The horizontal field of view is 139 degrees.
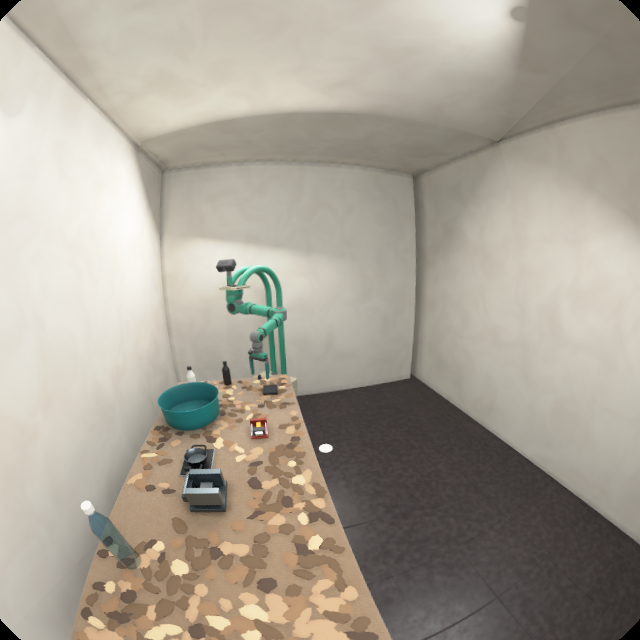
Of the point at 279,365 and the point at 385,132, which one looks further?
the point at 279,365

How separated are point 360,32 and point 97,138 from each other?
1654 millimetres

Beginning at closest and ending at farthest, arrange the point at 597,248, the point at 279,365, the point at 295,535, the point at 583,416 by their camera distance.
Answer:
the point at 295,535, the point at 597,248, the point at 583,416, the point at 279,365

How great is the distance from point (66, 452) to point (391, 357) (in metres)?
3.39

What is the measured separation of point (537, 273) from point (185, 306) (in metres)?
3.35

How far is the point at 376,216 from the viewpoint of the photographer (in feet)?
9.54

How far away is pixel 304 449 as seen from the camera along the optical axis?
1.14 m

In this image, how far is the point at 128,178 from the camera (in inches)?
60.19

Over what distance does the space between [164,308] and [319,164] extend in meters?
2.36

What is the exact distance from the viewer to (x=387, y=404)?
284.9 centimetres

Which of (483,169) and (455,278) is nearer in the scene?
(483,169)

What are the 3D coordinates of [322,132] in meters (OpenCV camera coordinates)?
(0.022, -1.618, 1.883)

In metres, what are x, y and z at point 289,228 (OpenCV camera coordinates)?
(-0.329, -0.986, 2.718)

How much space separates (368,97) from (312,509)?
89.59 inches

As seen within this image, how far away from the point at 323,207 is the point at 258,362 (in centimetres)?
189.7

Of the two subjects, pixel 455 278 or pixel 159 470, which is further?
pixel 455 278

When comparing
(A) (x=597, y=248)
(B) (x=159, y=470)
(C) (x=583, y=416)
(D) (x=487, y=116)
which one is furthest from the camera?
(D) (x=487, y=116)

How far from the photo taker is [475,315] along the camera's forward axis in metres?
2.33

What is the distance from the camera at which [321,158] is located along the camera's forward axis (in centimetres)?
250.3

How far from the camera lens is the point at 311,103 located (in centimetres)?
141.1

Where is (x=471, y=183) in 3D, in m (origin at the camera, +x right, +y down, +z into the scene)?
(1.511, -1.361, 2.088)

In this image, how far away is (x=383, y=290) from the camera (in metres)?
3.12

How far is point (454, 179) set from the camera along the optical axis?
2.31 metres
